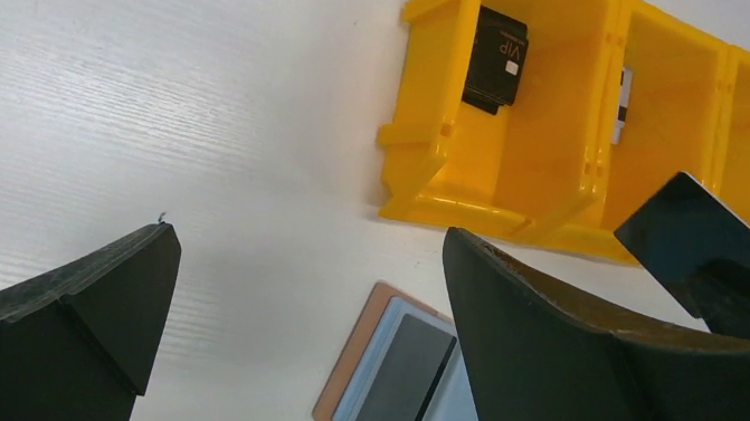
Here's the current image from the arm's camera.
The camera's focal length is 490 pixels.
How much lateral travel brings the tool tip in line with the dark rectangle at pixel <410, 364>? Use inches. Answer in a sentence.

The lateral offset of the dark rectangle at pixel <410, 364> from the gripper fingertips is 2.6 inches to the right.

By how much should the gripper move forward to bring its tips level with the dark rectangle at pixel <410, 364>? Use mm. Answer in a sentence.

Measured along the approach axis, the fingertips are short of the dark rectangle at pixel <410, 364> by 35 millimeters.

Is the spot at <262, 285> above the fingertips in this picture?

No.

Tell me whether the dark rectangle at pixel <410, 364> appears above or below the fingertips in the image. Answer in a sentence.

The dark rectangle at pixel <410, 364> appears below the fingertips in the image.

